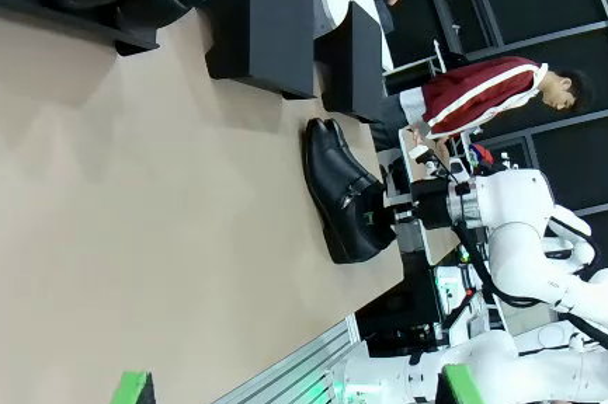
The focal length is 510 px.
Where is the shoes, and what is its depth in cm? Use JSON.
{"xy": [346, 190], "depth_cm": 88.1}
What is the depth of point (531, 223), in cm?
76.7
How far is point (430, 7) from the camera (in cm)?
436.1
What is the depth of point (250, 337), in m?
0.639
